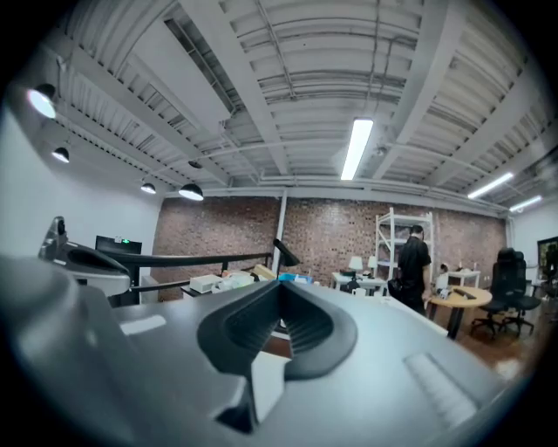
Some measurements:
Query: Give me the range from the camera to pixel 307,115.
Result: 1.617 metres
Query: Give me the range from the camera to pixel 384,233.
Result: 2.372 metres
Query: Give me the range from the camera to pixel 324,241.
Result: 2.722 metres
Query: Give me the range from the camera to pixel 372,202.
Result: 2.622 metres
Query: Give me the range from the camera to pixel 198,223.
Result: 3.836 metres
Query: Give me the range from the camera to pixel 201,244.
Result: 3.600 metres
